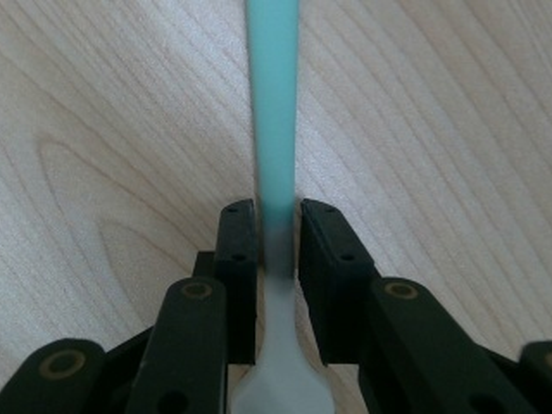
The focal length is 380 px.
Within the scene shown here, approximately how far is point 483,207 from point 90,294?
0.122m

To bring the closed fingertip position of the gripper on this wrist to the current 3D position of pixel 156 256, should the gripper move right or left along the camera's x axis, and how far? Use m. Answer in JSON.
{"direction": "left", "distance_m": 0.035}

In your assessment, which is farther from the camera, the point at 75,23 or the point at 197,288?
the point at 75,23

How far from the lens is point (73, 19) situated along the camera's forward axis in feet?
0.318

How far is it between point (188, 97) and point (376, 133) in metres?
0.055

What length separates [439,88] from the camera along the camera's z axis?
11.4cm

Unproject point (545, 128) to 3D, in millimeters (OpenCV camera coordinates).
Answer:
(82, -24, 120)

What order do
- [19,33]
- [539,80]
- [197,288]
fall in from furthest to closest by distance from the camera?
[539,80]
[19,33]
[197,288]

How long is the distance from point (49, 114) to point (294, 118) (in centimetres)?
6.8

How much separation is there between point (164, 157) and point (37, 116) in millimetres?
37

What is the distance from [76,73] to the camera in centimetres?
9.8

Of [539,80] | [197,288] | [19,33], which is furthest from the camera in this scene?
[539,80]

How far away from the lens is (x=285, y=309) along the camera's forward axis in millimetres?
97

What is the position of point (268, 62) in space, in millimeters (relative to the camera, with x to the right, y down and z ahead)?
(-2, -32, 84)

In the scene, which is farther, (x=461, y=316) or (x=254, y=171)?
(x=461, y=316)

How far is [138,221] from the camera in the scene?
10.6 centimetres

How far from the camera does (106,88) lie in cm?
10.0

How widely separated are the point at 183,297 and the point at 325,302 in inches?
1.11

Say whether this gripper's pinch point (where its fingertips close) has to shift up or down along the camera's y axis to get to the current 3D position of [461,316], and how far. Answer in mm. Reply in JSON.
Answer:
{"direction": "down", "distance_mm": 28}

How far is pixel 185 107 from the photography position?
4.09 inches

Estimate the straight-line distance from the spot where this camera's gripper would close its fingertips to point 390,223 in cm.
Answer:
3.5

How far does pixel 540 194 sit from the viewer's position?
12.3cm

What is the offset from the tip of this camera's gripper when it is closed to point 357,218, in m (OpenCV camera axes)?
(0.025, -0.003, 0.002)

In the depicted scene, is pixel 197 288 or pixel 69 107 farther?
pixel 69 107

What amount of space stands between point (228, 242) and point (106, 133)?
5.4cm

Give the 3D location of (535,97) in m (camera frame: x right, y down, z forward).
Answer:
(0.078, -0.033, 0.119)

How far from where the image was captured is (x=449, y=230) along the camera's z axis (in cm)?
12.0
